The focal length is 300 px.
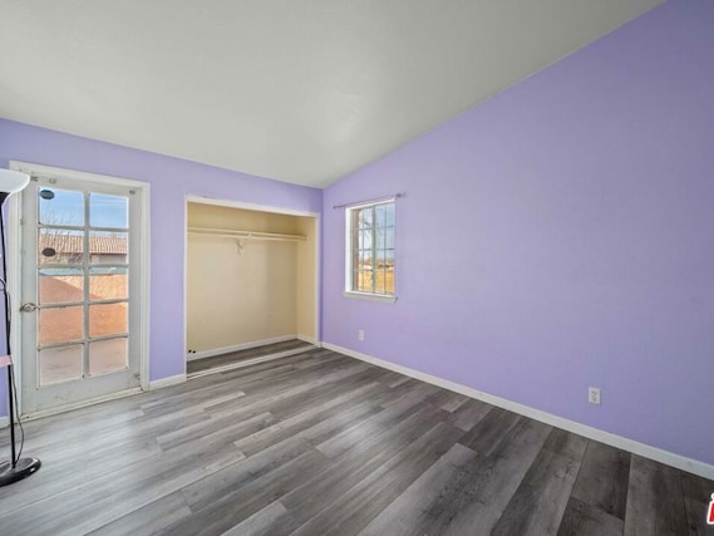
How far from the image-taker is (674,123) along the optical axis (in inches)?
76.1

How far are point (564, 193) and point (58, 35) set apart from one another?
3.54m

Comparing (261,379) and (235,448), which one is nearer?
(235,448)

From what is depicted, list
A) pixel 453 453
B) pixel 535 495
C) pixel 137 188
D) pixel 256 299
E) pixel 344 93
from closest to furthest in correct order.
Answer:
1. pixel 535 495
2. pixel 453 453
3. pixel 344 93
4. pixel 137 188
5. pixel 256 299

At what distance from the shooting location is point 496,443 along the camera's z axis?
2190 mm

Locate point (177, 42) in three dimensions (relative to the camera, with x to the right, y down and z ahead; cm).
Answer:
(-109, -138, 186)

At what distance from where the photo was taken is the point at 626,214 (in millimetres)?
2111

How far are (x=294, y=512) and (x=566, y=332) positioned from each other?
7.66ft

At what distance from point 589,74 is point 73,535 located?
14.1 ft

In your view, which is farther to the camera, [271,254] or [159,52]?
[271,254]

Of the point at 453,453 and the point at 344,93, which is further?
the point at 344,93

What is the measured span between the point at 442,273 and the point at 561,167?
1.41 m

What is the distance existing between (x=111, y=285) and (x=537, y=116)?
13.8ft

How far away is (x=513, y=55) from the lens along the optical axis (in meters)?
2.30

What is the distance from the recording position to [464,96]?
108 inches

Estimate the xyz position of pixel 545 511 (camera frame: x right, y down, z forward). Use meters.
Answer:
(1.02, 1.32, 1.58)

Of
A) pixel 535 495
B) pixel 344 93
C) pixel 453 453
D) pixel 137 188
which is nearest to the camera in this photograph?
pixel 535 495

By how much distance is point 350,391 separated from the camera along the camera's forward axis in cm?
309

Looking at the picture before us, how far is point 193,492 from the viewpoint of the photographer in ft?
5.70

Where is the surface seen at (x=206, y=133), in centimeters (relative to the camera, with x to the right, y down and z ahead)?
(-141, -127, 286)

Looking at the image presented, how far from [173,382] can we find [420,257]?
3.00 m

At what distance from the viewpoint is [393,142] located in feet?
11.4

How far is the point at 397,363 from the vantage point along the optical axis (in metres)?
3.64
